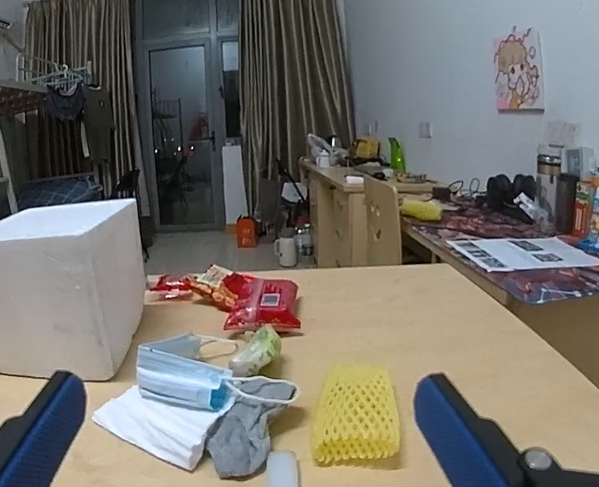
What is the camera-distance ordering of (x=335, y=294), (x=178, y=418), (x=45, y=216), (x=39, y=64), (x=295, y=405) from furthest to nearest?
(x=39, y=64), (x=335, y=294), (x=45, y=216), (x=295, y=405), (x=178, y=418)

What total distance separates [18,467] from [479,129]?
5.981 ft

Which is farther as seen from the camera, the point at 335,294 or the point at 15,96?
the point at 15,96

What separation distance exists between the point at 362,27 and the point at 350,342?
3290mm

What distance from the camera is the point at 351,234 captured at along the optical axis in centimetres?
185.0

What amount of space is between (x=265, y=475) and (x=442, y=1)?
2120 millimetres

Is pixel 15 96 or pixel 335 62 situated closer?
pixel 15 96

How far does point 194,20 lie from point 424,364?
4.077m

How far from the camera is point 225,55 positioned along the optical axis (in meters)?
3.611

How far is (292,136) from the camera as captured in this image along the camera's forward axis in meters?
3.701

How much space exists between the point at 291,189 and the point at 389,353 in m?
2.853

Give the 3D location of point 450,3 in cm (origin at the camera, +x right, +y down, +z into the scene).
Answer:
(77.7, -117.0, 157.8)

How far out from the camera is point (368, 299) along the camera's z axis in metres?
0.573

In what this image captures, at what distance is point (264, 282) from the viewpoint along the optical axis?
0.536m

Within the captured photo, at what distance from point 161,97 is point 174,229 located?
1.380 meters

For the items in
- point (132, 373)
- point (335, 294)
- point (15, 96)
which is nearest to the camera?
point (132, 373)

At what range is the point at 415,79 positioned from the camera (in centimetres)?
215.9

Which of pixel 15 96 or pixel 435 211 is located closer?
pixel 435 211

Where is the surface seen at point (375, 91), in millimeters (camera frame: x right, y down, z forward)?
(624, -1201, 2948)

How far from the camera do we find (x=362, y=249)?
1.870 meters

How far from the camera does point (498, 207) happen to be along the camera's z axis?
1.188 m

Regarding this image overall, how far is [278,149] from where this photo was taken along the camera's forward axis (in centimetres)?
370.0

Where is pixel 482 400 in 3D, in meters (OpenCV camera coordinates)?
(0.184, 0.149, 0.335)
